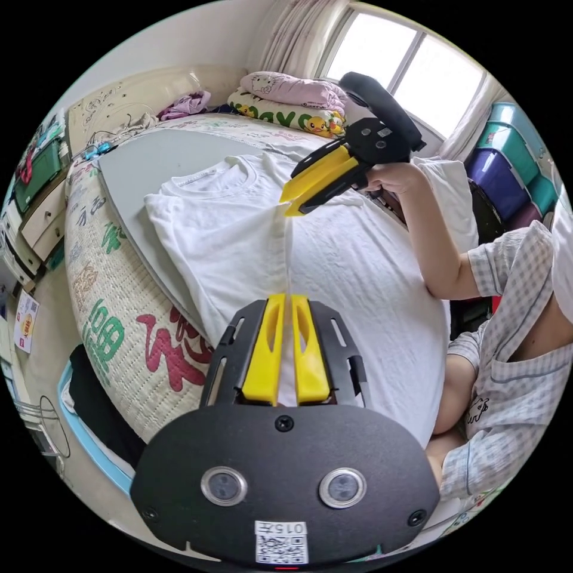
Question: Give me the depth of the point at (x=216, y=279). Answer in cm. Return JSON.
Answer: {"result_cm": 19.1}

Question: Estimate the camera's range to the point at (x=372, y=316). Answer in cm. Return JSON.
Answer: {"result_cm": 20.6}

Question: What's the distance to the point at (x=187, y=242) from the camera position? Answer in cm. Return JSON.
Answer: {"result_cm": 20.5}

Question: The point at (x=182, y=293) and the point at (x=372, y=316): distance? Answer in cm. Return JSON.
Answer: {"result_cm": 23.8}

Question: how far away is the point at (x=216, y=279) from the point at (x=356, y=181)
Answer in cm. Return JSON.
Answer: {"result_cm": 18.8}

